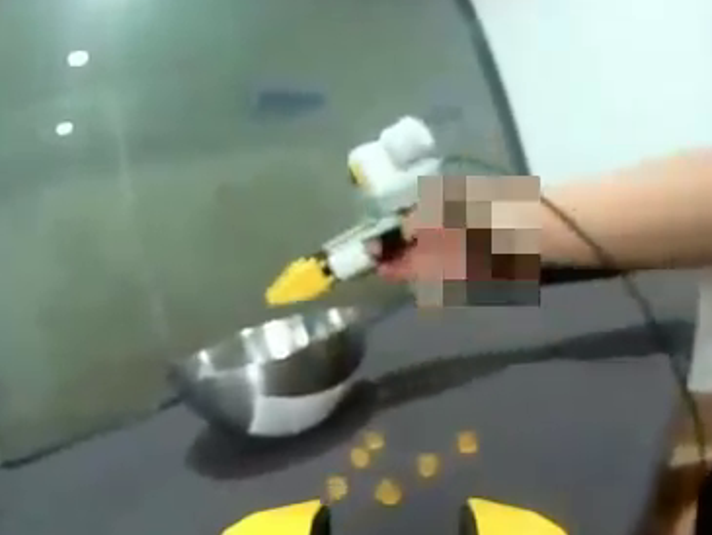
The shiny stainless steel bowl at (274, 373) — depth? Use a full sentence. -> The shiny stainless steel bowl at (274, 373) sits 311 millimetres from the camera.
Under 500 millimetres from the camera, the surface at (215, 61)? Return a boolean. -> false
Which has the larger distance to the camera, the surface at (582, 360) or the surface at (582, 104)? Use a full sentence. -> Of the surface at (582, 360) and the surface at (582, 104), the more distant from the viewpoint is the surface at (582, 104).
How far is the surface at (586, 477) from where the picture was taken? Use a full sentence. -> In camera coordinates, the surface at (586, 477) has a depth of 183 millimetres.
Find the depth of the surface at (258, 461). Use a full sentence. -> The surface at (258, 461) is at a depth of 323 millimetres.
